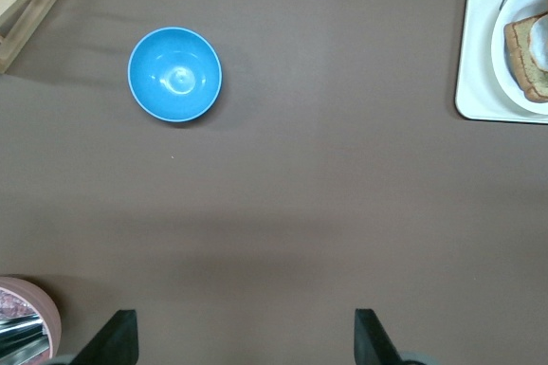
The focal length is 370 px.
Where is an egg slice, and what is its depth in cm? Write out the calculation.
Pixel: (539, 47)
Edge pixels: (538, 19), (542, 70)
Size in pixels = √((542 − 538)² + (70 − 19)²) = 51 px
Physical size ≈ 8.0 cm
Distance from the camera = focal length × physical size / size in pixels = 370 × 8.0 / 51 = 58.0 cm
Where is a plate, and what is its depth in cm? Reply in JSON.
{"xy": [527, 2], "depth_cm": 58.9}
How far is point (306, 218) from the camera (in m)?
0.635
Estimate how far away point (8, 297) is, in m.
0.589
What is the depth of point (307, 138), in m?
0.616
